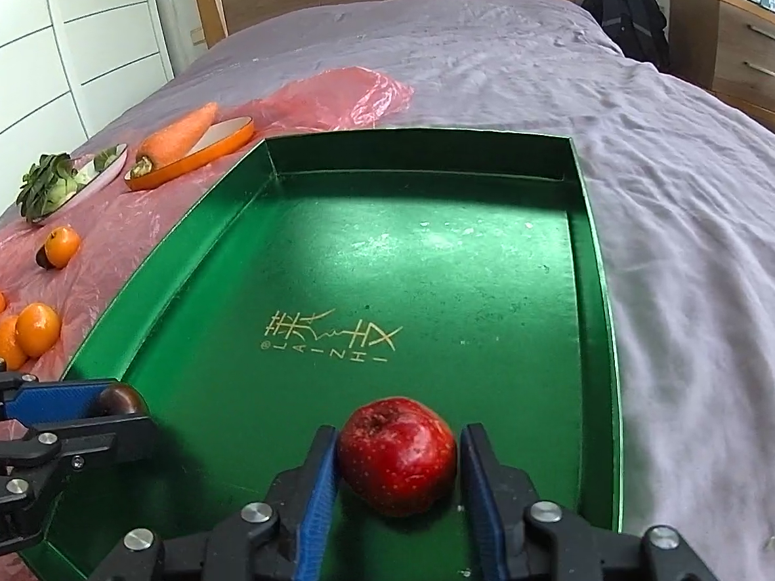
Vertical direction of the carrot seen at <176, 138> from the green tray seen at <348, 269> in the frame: up
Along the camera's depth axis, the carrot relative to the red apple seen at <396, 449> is farther.
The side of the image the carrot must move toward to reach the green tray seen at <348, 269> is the right.
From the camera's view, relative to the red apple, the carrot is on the left.
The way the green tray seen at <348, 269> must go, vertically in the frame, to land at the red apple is down.
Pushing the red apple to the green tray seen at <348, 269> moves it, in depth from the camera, farther
